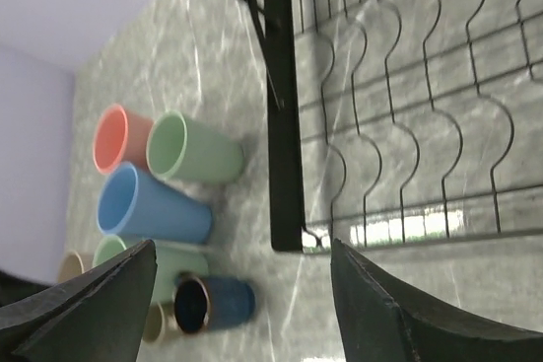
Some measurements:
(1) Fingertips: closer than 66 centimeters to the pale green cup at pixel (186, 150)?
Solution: Yes
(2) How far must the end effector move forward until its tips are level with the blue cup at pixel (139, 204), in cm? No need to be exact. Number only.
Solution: 19
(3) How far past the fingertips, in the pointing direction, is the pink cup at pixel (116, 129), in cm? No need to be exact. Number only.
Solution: 33
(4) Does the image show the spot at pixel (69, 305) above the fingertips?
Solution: No
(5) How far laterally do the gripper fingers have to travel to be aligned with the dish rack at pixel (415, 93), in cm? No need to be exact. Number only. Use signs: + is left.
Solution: -15
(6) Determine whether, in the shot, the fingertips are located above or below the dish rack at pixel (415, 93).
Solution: Below
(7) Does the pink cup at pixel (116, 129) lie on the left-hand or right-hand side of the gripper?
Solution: left
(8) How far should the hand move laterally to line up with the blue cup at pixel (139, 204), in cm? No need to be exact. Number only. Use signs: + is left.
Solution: 12
